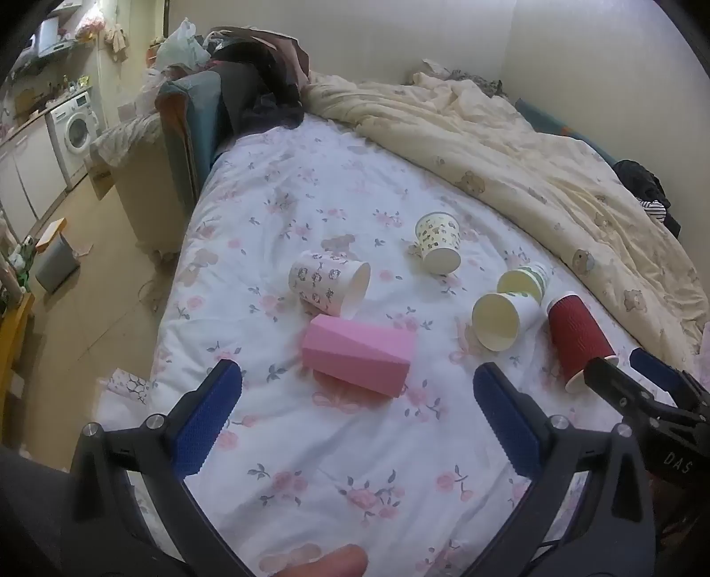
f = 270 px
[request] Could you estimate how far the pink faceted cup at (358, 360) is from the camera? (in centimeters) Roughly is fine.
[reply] 23 cm
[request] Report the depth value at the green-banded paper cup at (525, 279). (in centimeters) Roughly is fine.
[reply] 32 cm
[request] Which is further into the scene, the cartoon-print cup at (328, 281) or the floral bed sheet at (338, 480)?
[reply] the cartoon-print cup
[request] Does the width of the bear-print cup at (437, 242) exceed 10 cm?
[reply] no
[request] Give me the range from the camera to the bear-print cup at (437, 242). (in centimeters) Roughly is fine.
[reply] 35 cm
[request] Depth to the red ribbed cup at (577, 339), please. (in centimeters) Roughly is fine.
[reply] 26 cm
